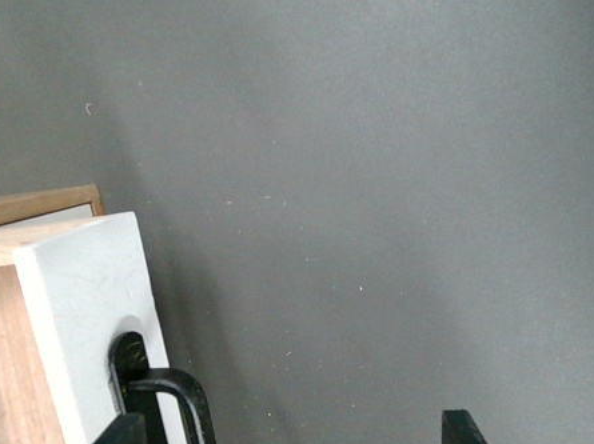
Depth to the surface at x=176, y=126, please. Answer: Maybe 38.4 cm.
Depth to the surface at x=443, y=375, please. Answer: Maybe 37.9 cm.
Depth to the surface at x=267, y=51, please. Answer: Maybe 36.1 cm.
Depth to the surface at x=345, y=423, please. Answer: Maybe 40.3 cm.
